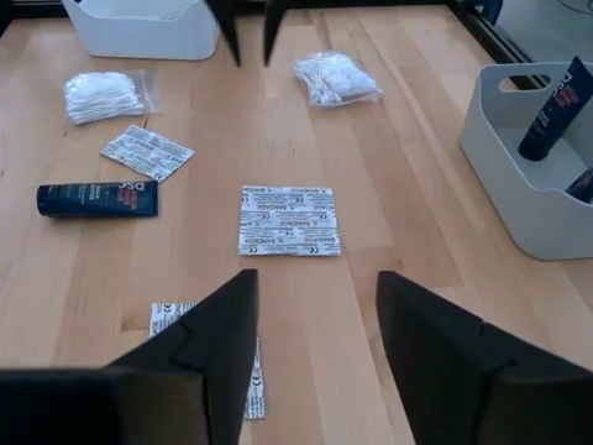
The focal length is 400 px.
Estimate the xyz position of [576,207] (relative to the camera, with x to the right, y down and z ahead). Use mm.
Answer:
(211, -12, 308)

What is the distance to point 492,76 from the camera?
0.415m

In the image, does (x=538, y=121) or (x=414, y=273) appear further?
(x=538, y=121)

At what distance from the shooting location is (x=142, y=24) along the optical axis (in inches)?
20.00

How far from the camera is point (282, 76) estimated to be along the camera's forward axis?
0.534 m

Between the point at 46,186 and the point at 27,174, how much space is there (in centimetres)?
6.5

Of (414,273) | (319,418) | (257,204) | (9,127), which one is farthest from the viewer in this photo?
(9,127)

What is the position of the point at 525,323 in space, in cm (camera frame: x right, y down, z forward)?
(18.1, 8.0, 32.2)

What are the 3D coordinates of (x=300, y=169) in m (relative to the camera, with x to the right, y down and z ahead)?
(0.004, -0.055, 0.422)

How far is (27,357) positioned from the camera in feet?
0.934

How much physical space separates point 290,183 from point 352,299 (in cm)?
13.9

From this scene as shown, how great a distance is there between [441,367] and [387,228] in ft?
1.017

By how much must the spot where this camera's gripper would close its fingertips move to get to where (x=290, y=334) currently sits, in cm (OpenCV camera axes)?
(-1.2, 6.7, 19.8)

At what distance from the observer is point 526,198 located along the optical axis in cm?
34.2

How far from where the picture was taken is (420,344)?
0.081m

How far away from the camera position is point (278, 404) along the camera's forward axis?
10.80 inches

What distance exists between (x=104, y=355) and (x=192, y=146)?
0.773 feet

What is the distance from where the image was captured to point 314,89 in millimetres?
490

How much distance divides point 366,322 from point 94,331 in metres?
0.209

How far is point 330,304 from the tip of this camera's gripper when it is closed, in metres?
0.222

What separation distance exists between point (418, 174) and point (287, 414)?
0.271 meters

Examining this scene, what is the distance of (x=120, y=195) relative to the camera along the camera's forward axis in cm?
37.1

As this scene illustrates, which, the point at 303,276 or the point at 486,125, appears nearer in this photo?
the point at 303,276

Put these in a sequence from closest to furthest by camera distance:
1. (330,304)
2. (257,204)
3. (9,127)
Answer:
(330,304)
(257,204)
(9,127)

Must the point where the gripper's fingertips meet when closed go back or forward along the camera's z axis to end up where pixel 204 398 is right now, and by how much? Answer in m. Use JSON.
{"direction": "back", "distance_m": 0.053}

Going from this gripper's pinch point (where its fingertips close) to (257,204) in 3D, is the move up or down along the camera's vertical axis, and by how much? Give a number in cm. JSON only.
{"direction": "up", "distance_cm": 3.6}

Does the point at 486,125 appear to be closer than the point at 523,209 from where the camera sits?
No
